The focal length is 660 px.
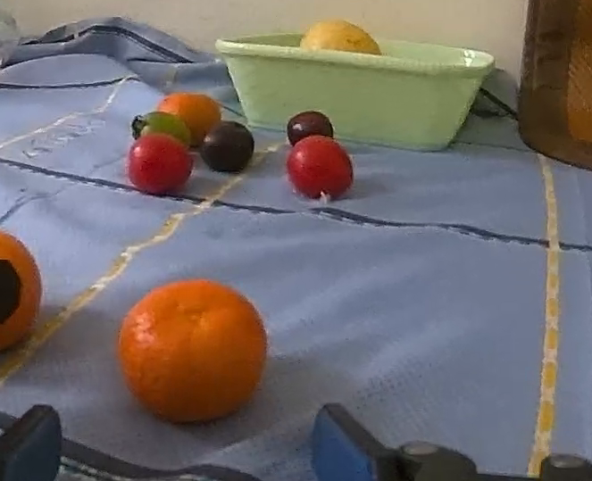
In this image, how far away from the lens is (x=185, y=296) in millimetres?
169

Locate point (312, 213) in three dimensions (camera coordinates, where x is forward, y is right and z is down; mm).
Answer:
(287, 7, -11)

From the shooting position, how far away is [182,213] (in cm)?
28.4

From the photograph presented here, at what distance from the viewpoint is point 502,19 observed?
1.602 ft

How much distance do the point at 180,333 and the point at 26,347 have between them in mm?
65

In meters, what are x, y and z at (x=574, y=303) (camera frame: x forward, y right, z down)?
(0.229, 0.103, 0.022)

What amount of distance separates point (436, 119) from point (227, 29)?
24.9cm

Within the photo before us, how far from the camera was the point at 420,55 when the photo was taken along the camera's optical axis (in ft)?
1.660

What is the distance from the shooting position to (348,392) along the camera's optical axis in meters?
0.182

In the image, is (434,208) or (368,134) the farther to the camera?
(368,134)

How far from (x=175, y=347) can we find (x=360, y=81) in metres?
0.252

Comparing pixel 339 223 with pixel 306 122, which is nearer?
pixel 339 223

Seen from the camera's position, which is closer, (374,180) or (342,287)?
(342,287)

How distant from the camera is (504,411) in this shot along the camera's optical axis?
17.7cm

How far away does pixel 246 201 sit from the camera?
0.300m

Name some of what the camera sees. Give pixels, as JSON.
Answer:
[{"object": "larger orange", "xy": [26, 291]}]

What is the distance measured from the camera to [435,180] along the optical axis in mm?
335
